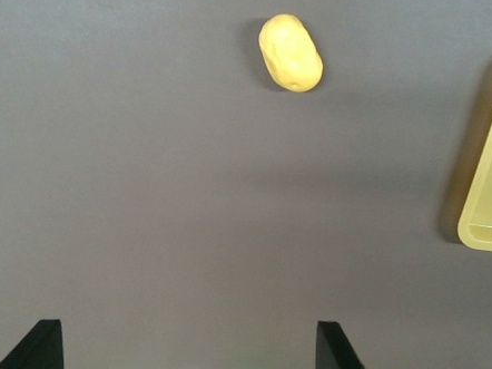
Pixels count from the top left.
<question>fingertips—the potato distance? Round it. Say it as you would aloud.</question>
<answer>fifteen inches</answer>
